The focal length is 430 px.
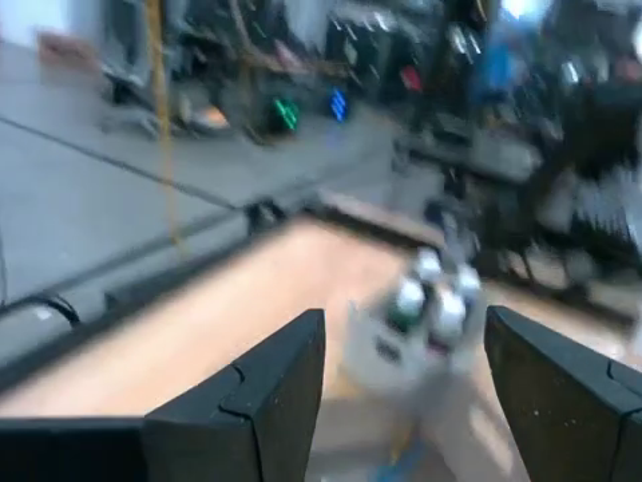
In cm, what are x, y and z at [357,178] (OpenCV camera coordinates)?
(31.9, -52.7, 367.1)

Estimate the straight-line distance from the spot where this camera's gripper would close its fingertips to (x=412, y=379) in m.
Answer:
0.330

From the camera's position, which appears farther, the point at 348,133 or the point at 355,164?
the point at 348,133

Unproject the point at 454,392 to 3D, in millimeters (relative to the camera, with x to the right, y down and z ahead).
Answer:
(124, 142, 392)

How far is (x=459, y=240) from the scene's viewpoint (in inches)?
34.63

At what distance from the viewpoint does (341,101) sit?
5172 mm

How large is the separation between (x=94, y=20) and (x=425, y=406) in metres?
5.380

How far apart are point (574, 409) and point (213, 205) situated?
2968 millimetres

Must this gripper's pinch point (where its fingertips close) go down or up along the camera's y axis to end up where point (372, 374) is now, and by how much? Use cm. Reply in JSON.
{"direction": "down", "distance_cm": 11.7}

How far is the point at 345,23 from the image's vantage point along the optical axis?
15.881ft

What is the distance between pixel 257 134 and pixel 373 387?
4452 millimetres

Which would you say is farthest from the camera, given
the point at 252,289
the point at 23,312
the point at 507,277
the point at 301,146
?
the point at 301,146

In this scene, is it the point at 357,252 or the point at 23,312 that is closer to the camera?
the point at 357,252

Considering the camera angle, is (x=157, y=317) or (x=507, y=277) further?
(x=507, y=277)

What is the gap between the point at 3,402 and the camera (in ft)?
1.250

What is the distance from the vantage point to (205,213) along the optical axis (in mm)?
2785

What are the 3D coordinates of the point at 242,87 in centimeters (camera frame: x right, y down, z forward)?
(-78.7, -156.5, 452.6)

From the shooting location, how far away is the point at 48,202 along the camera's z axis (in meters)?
2.492

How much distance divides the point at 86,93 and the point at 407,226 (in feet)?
15.526

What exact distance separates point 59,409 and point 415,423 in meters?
0.319

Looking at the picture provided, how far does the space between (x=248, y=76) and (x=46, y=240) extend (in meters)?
2.918

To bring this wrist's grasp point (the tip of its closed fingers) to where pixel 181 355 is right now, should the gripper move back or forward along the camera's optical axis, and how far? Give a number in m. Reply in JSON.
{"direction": "forward", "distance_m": 0.359}

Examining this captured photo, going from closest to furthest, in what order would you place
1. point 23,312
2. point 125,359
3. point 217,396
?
point 217,396 < point 125,359 < point 23,312

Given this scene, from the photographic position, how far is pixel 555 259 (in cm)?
92.3

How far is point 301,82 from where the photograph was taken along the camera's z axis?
16.531ft

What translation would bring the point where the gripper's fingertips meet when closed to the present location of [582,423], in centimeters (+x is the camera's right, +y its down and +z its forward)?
(1.9, 0.8, -4.6)

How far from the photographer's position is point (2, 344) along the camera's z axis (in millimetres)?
1453
